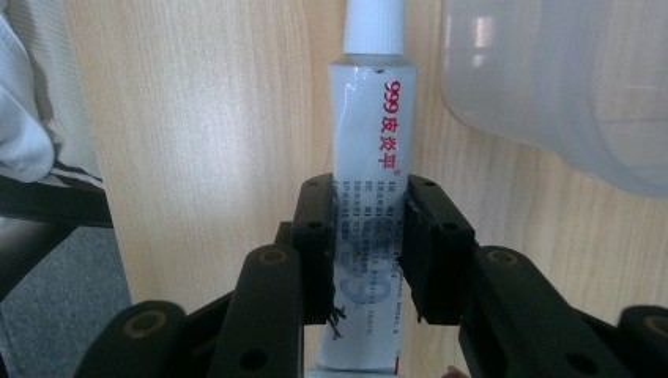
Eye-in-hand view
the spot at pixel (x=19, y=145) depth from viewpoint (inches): 9.8
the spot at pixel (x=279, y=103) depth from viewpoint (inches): 7.0
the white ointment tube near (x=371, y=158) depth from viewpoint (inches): 3.6
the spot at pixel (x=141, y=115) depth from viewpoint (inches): 6.9
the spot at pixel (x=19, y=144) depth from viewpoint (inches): 9.8
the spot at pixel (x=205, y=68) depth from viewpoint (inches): 6.7
